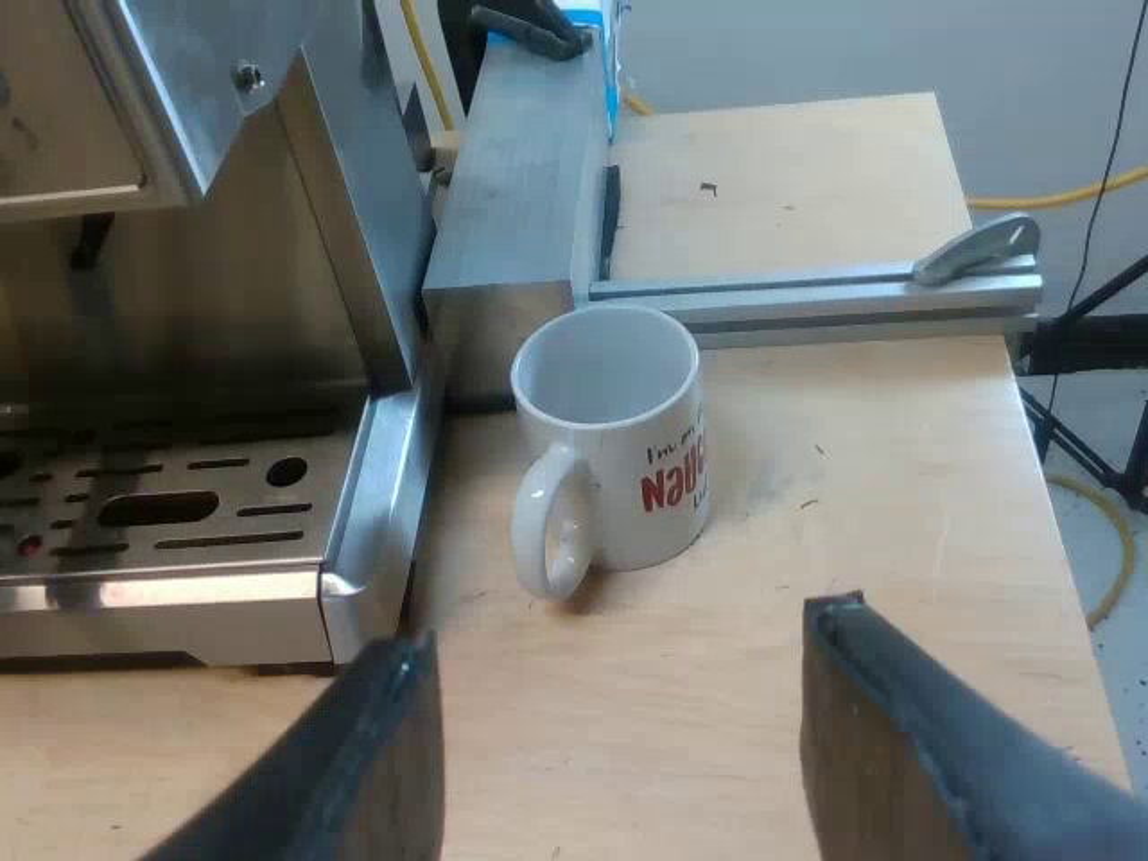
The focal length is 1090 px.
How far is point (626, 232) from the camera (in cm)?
71.0
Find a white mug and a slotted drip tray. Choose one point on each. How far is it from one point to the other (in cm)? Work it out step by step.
White mug: pixel (607, 377), depth ~ 51.5 cm
Slotted drip tray: pixel (140, 492), depth ~ 50.0 cm
Difference in the image plane ~ 21.8 cm
Depth difference = 51.5 - 50.0 = 1.5 cm
Distance = sqrt(difference in the image plane**2 + depth difference**2) = sqrt(21.8**2 + 1.5**2) = 21.9 cm
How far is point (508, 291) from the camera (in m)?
0.546
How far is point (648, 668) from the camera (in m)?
0.468
